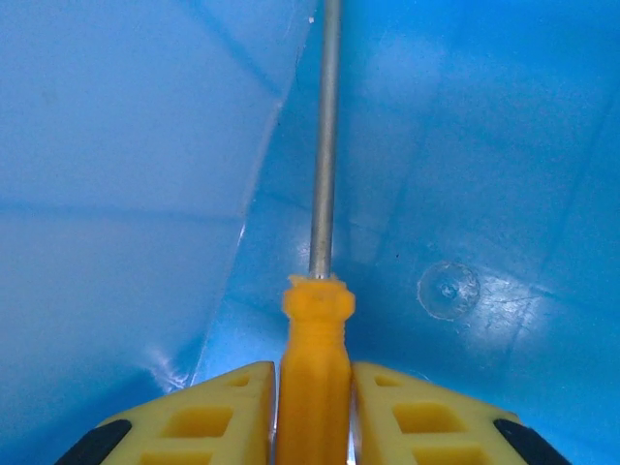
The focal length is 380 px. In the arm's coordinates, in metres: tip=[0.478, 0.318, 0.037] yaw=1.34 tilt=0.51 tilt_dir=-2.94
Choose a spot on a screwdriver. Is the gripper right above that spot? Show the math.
Screwdriver: at (317, 387)
Spot straight below the gripper: (312, 380)
Gap right in the image ≈ 0.004 m
Gap up in the image ≈ 0.004 m
Image right, in the arm's axes = (cos(yaw), sin(yaw)) = (cos(1.34), sin(1.34)) = (0.229, 0.973)
Image up, in the arm's axes = (-sin(yaw), cos(yaw)) = (-0.973, 0.229)
Move = gap right · image right + gap up · image up = 0.004 · (0.229, 0.973) + 0.004 · (-0.973, 0.229) = (-0.003, 0.005) m
Goal = tip + move = (0.478, 0.318) + (-0.003, 0.005) = (0.475, 0.323) m
Distance to move = √((-0.003)² + 0.005²) = 0.006 m
Lined up (within 0.02 m)? 0.006 < 0.02, so yes
